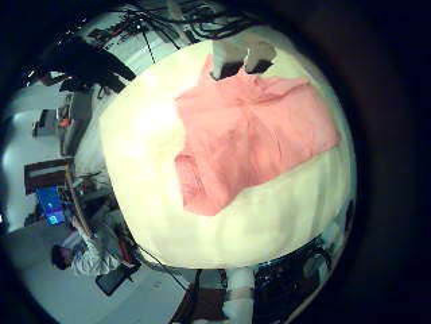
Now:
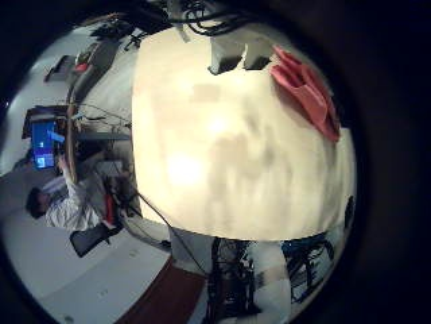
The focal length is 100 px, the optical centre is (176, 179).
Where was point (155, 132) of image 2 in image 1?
[134, 213]
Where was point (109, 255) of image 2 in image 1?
[135, 290]
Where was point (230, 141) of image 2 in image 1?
[175, 217]
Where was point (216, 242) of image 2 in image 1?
[197, 271]
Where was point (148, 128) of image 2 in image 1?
[130, 210]
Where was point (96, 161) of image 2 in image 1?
[103, 213]
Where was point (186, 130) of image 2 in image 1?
[150, 212]
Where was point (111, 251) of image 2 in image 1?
[135, 286]
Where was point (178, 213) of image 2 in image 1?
[165, 257]
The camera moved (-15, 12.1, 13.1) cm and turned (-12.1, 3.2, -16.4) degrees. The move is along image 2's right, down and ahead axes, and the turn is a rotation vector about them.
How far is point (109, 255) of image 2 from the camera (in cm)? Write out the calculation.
In image 1: (135, 290)
Lens distortion: too large to triangulate
Depth ~ 119.7 cm
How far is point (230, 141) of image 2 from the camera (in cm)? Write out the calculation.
In image 1: (175, 217)
Lens distortion: too large to triangulate
Depth ~ 17.7 cm
